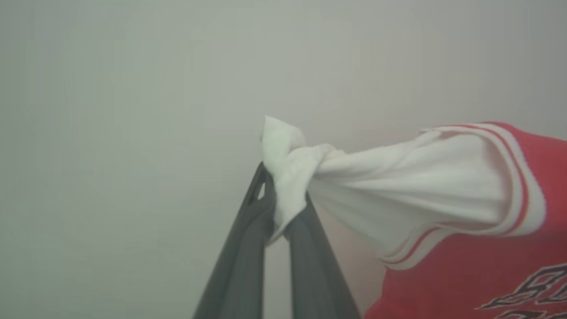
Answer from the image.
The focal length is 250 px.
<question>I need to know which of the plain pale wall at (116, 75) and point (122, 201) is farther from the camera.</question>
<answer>point (122, 201)</answer>
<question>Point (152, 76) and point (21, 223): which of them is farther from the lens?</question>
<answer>point (21, 223)</answer>
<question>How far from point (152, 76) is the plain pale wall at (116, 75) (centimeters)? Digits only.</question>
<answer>4.4</answer>
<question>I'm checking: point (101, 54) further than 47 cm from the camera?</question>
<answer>no</answer>
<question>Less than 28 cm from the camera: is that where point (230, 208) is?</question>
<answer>no</answer>
